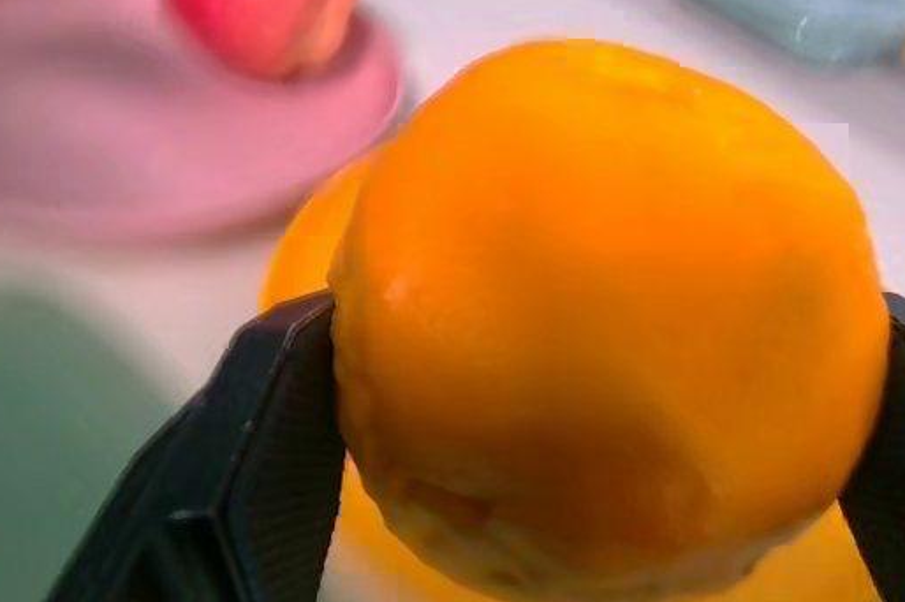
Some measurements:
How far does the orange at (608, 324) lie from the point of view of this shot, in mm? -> 64mm.
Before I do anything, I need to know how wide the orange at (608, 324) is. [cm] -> 6.0cm.
